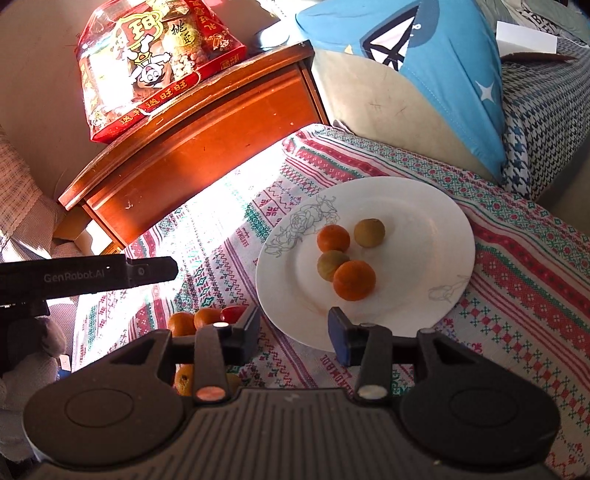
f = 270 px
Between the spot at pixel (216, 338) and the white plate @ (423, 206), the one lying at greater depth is the white plate @ (423, 206).
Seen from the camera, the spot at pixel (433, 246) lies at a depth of 212 mm.
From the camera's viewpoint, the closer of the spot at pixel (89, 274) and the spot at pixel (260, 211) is the spot at pixel (89, 274).
